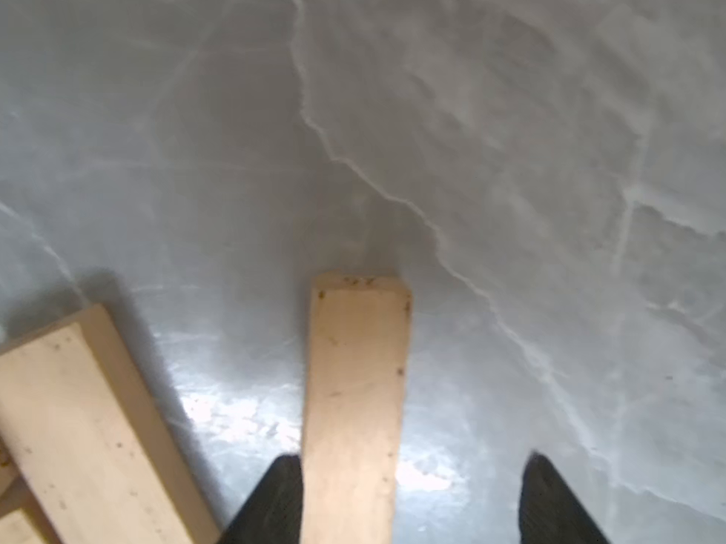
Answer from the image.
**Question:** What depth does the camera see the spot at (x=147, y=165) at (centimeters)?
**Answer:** It's 12.4 centimeters away.

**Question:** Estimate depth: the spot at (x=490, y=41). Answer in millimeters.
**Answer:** That's 125 millimeters.

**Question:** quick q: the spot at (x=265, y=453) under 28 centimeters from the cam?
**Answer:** yes

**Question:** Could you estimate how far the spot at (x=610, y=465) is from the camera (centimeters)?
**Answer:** The spot at (x=610, y=465) sits about 16.2 centimeters away.

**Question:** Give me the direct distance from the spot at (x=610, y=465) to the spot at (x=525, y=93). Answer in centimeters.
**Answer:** It's about 11.4 centimeters.

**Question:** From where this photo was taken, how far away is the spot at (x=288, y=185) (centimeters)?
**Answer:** Around 12.9 centimeters.

